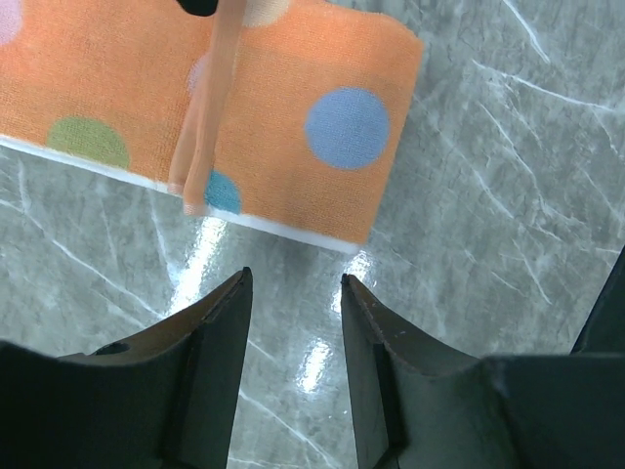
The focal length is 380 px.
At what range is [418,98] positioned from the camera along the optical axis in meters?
0.23

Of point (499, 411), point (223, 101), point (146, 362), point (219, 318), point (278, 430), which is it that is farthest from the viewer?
point (278, 430)

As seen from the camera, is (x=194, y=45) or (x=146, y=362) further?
(x=194, y=45)

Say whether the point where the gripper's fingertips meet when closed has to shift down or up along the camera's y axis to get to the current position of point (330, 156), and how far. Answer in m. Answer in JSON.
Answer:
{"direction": "up", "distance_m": 0.061}

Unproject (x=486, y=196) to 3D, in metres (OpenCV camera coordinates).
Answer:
(0.111, -0.025, 0.241)

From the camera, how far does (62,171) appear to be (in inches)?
8.63

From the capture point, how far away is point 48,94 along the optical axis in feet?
0.68

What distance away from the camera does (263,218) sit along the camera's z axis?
21.3cm

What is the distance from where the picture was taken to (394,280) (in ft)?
0.80

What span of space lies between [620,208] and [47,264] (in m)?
0.36

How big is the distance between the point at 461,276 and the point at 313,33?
0.17 meters

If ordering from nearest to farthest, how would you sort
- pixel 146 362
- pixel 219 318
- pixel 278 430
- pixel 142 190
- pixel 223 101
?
1. pixel 146 362
2. pixel 219 318
3. pixel 223 101
4. pixel 142 190
5. pixel 278 430

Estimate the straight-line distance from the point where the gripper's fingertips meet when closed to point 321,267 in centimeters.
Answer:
9.0

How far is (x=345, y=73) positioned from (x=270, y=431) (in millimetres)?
223

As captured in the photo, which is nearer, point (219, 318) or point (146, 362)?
point (146, 362)

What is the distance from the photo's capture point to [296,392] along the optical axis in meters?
0.25

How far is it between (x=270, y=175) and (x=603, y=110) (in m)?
0.21

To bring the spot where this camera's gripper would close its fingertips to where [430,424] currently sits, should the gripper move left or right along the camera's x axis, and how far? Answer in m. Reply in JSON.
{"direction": "right", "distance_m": 0.022}

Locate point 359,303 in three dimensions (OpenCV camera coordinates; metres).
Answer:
(0.014, 0.019, 0.110)

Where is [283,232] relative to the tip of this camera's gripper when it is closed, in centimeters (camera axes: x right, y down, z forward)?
(-0.9, -2.0, 6.5)

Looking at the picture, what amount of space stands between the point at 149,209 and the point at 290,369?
13.2cm

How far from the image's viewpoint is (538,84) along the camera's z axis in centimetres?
23.5

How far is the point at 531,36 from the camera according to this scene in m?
0.23

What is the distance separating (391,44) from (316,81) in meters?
0.04

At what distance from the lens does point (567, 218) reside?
0.25m

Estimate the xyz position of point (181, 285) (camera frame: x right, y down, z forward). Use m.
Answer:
(-0.079, 0.030, 0.233)

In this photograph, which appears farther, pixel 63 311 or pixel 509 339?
pixel 509 339
